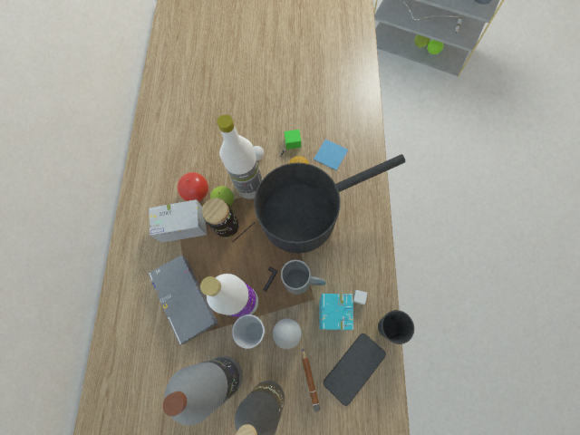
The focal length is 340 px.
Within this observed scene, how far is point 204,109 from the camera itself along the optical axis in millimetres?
1015

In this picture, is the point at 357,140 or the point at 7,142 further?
the point at 357,140

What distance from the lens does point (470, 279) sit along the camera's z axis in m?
1.403

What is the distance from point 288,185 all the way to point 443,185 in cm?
94.9

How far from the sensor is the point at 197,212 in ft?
2.718

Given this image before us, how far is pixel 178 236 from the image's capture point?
862mm

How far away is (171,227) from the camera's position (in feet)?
2.686

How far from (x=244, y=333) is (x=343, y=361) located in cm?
23.7

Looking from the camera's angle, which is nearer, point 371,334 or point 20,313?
point 20,313

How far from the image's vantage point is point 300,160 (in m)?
0.881

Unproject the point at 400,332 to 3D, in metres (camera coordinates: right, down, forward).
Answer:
(0.250, 0.261, 0.766)

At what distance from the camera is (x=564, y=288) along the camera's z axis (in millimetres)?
1374

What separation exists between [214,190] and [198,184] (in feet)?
0.143

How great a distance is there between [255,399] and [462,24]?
1.854 metres

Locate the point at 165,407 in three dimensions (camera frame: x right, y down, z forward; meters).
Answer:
(-0.177, 0.270, 0.479)

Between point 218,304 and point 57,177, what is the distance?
466 mm

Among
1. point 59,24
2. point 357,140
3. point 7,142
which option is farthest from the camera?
point 357,140

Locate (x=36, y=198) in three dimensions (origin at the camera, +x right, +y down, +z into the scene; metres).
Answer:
(-0.508, -0.039, 0.675)

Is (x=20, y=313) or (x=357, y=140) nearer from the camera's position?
(x=20, y=313)

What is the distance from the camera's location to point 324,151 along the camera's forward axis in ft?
3.104

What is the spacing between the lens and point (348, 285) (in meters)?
0.828

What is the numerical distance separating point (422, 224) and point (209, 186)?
98.9 centimetres

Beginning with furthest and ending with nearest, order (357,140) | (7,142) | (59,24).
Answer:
(357,140), (59,24), (7,142)
